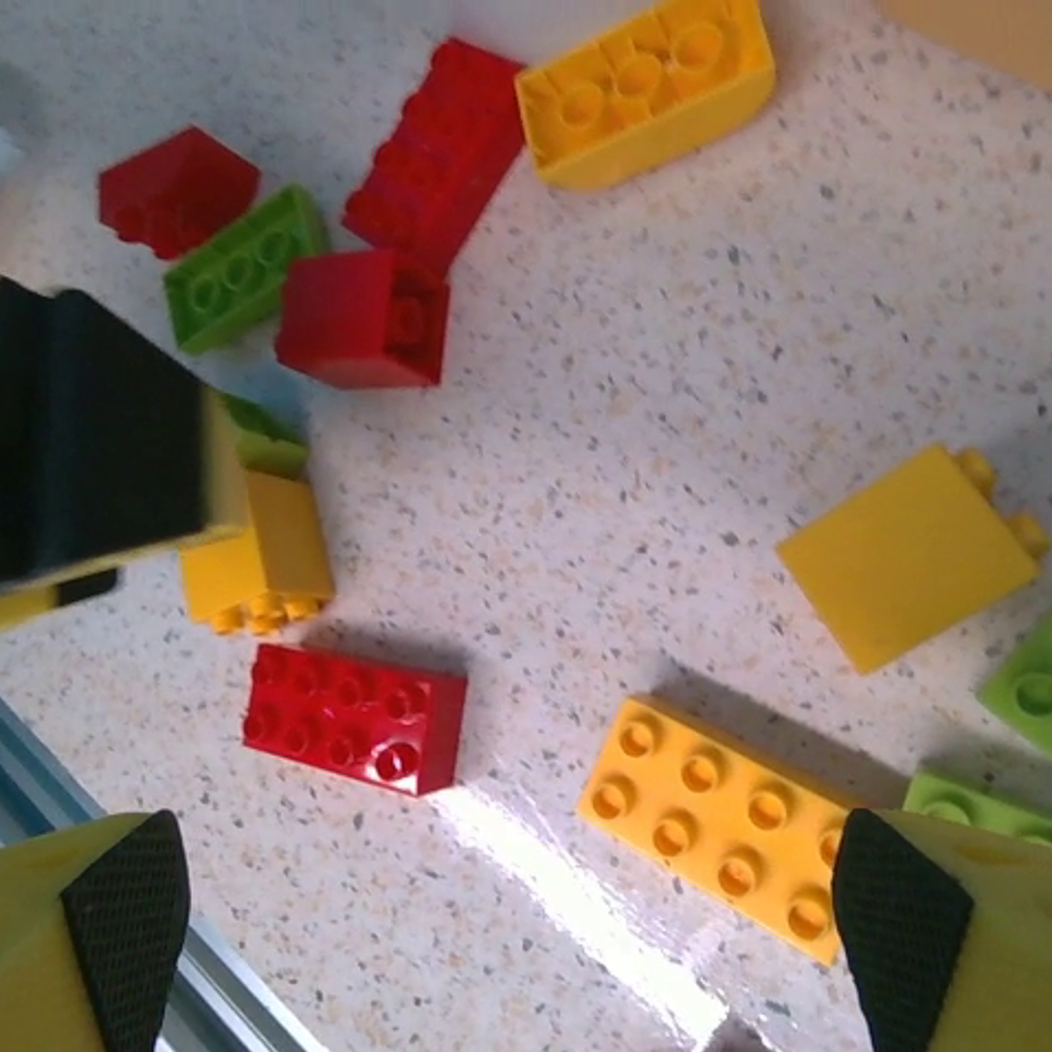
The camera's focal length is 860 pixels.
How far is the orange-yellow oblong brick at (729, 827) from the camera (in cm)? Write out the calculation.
Actual size ≈ 3.1 cm
Edge pixels: (700, 889), (761, 764)
Size in the image = √((761 − 700)² + (889 − 764)²) = 139 px
Distance = focal length × actual size ÷ size in the image = 860 × 3.1 ÷ 139 = 19.2 cm
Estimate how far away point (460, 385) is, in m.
0.258
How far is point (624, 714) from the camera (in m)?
0.205
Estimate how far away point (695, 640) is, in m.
0.217
